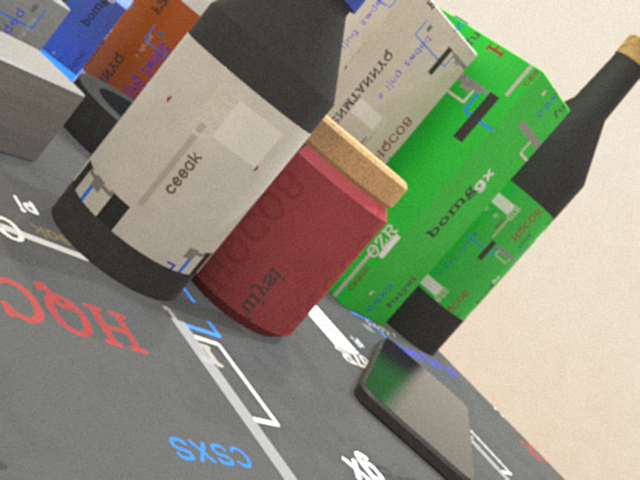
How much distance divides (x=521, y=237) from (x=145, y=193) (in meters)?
0.402

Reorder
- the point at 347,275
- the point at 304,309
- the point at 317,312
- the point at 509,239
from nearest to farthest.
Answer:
the point at 304,309, the point at 317,312, the point at 347,275, the point at 509,239

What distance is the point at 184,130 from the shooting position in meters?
0.297

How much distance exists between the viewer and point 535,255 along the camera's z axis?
152.16 inches

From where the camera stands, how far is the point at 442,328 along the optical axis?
64.8 cm

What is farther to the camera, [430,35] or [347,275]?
[347,275]

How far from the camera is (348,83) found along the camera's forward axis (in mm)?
512

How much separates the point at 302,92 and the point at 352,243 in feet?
0.302

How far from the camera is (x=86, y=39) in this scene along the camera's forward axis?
58.8 centimetres

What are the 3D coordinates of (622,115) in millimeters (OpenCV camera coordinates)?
(1427, -587, 3761)

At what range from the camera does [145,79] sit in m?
0.528

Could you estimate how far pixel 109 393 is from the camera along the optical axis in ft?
0.760

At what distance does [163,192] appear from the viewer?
30.1cm

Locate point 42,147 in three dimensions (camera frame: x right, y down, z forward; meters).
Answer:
(-0.123, -0.041, 0.354)

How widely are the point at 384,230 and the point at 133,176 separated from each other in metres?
0.295

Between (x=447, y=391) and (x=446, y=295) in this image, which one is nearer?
(x=447, y=391)

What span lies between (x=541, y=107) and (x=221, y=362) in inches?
13.74
